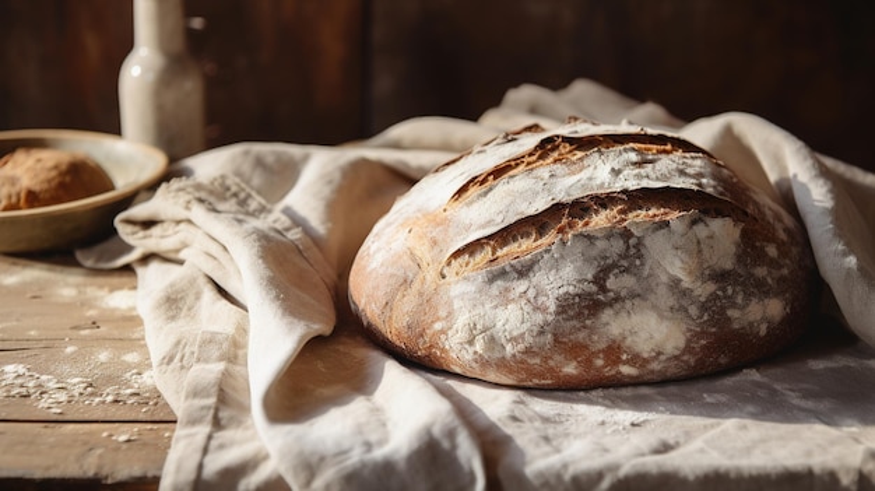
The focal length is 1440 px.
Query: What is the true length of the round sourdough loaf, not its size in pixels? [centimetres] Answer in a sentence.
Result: It measures roughly 24.0 cm.
